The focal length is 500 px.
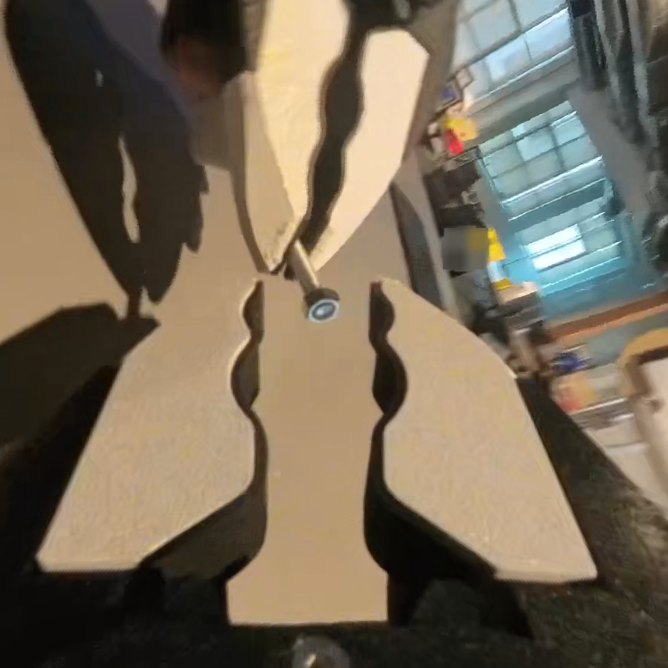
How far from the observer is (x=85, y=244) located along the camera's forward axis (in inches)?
6.76

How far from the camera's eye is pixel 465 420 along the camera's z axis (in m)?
0.083

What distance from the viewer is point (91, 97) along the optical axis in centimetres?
19.8

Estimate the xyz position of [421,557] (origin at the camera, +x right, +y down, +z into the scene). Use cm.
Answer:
(1.2, 3.0, 7.1)

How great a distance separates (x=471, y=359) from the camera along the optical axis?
97 millimetres

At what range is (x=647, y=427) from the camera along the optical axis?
45.9 cm

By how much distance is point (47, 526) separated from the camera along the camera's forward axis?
65mm

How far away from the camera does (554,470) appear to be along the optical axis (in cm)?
7.5

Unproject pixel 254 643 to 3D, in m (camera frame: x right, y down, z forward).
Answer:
(-0.008, 0.031, 0.051)

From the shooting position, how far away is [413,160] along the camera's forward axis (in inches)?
32.26

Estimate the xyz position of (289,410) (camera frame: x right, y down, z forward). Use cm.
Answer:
(-2.3, 3.6, 24.7)

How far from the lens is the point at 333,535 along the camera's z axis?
0.244 m
